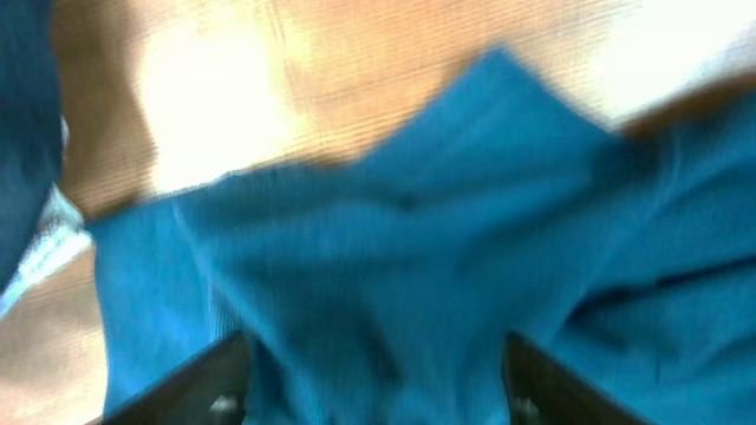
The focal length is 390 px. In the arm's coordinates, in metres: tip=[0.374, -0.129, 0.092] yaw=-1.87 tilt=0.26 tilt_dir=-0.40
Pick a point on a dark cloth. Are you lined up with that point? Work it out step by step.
Dark cloth: at (30, 102)
Where the gripper would land: (371, 246)
Error right in the picture ≈ -0.122 m
Error up in the picture ≈ 0.064 m
Picture right, in the arm's axes = (cos(yaw), sin(yaw)) = (cos(-1.87), sin(-1.87)) = (-0.295, -0.956)
Picture up, in the arm's axes = (-sin(yaw), cos(yaw)) = (0.956, -0.295)
Move = error right * picture right + error up * picture up = -0.122 * (-0.295, -0.956) + 0.064 * (0.956, -0.295) = (0.097, 0.098) m
Target = tip + move = (0.374, -0.129) + (0.097, 0.098) = (0.471, -0.031) m
Length of the move = sqrt(0.097^2 + 0.098^2) = 0.138 m
Lined up (within 0.02 m)? 0.138 >= 0.02, so no
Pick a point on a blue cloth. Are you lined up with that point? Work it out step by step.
Blue cloth: at (541, 229)
Where the gripper would land: (371, 246)
Error right in the picture ≈ 0.084 m
Error up in the picture ≈ 0.008 m
Picture right, in the arm's axes = (cos(yaw), sin(yaw)) = (cos(-1.87), sin(-1.87)) = (-0.295, -0.956)
Picture up, in the arm's axes = (-sin(yaw), cos(yaw)) = (0.956, -0.295)
Move = error right * picture right + error up * picture up = 0.084 * (-0.295, -0.956) + 0.008 * (0.956, -0.295) = (-0.017, -0.083) m
Target = tip + move = (0.374, -0.129) + (-0.017, -0.083) = (0.357, -0.212) m
Length of the move = sqrt((-0.017)^2 + (-0.083)^2) = 0.085 m
Lined up (within 0.02 m)? 0.085 >= 0.02, so no
